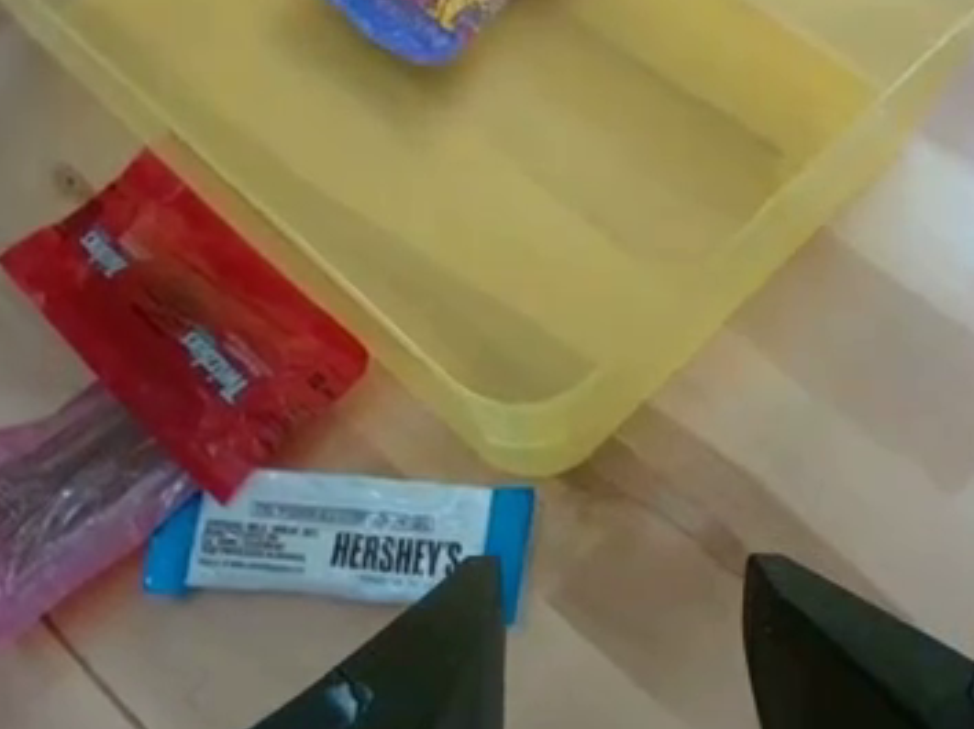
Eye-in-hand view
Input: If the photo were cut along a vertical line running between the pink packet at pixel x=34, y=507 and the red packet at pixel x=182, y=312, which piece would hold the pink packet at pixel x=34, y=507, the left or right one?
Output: left
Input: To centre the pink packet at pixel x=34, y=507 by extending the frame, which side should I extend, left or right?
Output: left
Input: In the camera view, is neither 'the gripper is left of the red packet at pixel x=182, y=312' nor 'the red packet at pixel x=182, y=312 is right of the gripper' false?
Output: no
